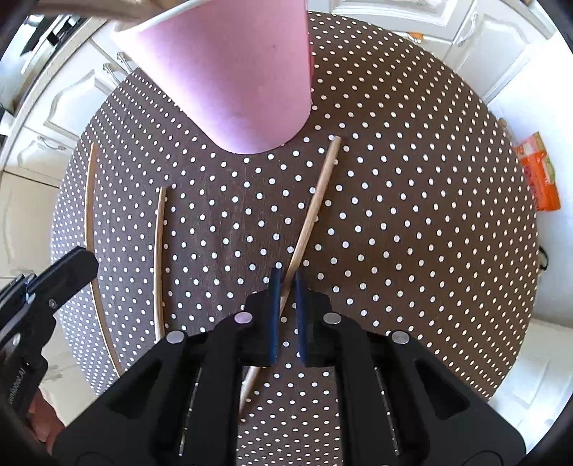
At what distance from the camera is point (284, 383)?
4.74 inches

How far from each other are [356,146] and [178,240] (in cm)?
13.5

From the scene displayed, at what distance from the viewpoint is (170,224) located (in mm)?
141

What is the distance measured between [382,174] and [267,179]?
0.242 ft

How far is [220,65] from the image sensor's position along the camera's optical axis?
0.209 ft

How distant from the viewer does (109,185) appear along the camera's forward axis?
0.505 feet

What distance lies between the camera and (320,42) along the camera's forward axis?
0.481 feet

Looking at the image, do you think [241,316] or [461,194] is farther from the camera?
[461,194]

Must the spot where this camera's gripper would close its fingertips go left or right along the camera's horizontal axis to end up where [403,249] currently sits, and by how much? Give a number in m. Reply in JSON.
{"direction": "right", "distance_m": 0.070}

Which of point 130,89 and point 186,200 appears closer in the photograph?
point 186,200

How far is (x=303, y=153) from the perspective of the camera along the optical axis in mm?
137

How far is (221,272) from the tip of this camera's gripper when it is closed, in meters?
0.04

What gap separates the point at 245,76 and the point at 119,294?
0.613 feet

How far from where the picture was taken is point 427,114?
131 mm

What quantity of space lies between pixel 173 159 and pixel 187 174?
20 mm

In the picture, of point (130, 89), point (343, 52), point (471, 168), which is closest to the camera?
point (471, 168)

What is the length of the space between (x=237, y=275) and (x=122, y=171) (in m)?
0.14

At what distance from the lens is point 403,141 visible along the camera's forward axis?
0.13m

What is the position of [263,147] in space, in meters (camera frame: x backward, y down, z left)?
(-0.133, -0.046, 0.016)

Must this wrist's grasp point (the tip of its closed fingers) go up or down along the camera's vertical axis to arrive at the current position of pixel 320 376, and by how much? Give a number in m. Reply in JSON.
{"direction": "down", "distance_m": 0.066}

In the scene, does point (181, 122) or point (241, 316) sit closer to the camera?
point (241, 316)

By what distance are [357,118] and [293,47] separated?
0.256 feet

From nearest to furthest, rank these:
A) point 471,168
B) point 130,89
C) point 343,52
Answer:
point 471,168, point 343,52, point 130,89

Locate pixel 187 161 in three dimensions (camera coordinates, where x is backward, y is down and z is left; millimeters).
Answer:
(-145, -43, 73)

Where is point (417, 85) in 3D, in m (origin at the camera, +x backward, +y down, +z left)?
(-0.134, -0.112, -0.107)

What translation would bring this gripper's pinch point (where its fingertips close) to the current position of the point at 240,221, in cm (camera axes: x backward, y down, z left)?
(-0.7, -3.6, 3.1)

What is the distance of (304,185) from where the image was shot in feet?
0.44
